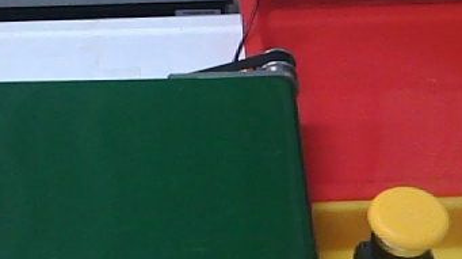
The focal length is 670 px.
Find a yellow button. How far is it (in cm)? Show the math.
Pixel: (408, 218)
Edge pixels: (382, 193), (433, 244)
Size in pixels = √((433 − 382)² + (244 − 193)²) = 72 px
Actual size ≈ 3.6 cm
Distance = focal length × actual size / size in pixels = 670 × 3.6 / 72 = 33.5 cm
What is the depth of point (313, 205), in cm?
39.2
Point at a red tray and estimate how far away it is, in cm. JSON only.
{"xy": [459, 76], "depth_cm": 50.3}
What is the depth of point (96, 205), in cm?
34.7
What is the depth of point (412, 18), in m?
0.551
